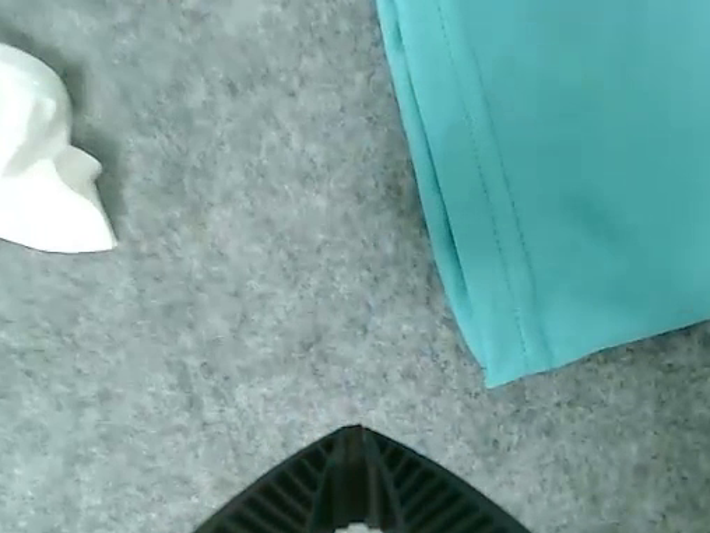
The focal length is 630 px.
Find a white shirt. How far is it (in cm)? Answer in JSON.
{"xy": [24, 168], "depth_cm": 17.1}
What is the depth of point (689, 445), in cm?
19.5
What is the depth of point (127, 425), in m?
0.207
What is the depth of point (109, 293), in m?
0.200
